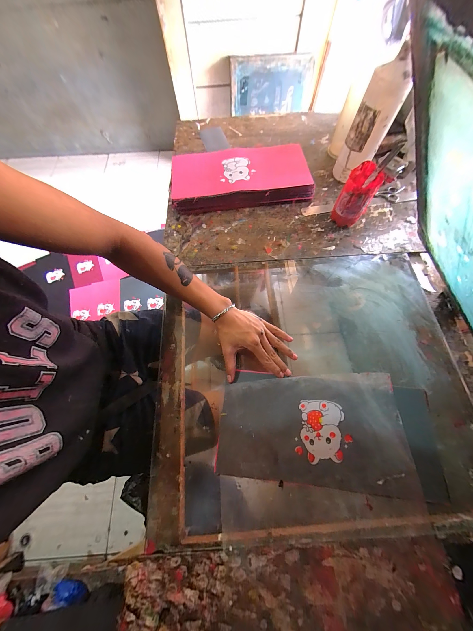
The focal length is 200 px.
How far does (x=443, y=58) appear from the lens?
6.40 inches

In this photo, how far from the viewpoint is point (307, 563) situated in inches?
11.37

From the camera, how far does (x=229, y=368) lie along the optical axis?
1.211ft

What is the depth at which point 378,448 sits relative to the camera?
33.5 centimetres

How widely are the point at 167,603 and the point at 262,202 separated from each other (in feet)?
2.436

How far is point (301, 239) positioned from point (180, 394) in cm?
44.8

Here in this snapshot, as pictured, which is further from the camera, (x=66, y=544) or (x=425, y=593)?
(x=66, y=544)

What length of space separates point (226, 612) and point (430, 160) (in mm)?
647

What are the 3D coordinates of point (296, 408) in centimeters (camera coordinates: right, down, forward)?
(10.5, 16.4, 35.8)

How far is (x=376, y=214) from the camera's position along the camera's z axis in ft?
1.717

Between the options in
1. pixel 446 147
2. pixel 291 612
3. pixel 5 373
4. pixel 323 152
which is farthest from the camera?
pixel 323 152

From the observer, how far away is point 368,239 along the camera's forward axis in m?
0.497

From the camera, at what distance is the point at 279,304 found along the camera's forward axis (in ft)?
3.927

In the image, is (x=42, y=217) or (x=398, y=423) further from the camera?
(x=398, y=423)

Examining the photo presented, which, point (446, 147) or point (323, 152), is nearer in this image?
point (446, 147)

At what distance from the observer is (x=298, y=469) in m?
0.325

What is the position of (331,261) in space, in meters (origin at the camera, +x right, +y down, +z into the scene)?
(0.224, -0.128, 0.482)

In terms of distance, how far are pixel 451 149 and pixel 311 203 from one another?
35.7cm

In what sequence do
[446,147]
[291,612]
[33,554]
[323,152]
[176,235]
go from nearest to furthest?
[446,147] < [291,612] < [176,235] < [323,152] < [33,554]

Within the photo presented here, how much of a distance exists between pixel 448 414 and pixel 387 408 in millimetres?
107

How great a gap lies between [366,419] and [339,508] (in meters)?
0.138

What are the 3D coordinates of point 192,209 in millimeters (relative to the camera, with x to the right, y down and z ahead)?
(-117, -282, 539)

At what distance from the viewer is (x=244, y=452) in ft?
1.109
